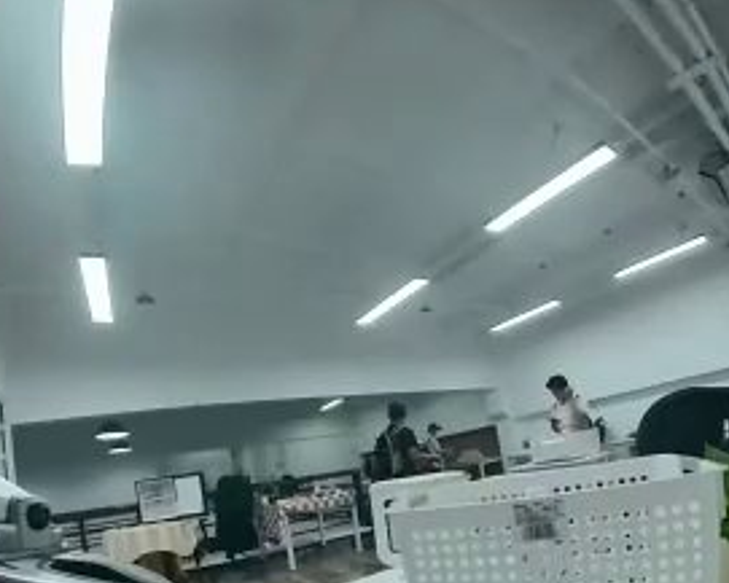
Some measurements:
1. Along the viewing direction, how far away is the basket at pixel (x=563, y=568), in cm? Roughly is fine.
31cm
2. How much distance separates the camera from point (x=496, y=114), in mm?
3595mm
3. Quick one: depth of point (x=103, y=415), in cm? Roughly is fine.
414cm
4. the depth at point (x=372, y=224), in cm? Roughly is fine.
481cm
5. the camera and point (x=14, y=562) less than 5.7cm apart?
no
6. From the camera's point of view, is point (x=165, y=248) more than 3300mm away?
yes
